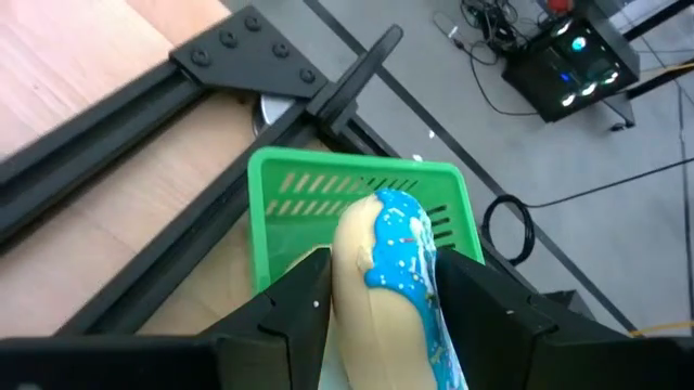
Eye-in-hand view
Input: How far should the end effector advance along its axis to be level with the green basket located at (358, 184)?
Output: 0.069m more.
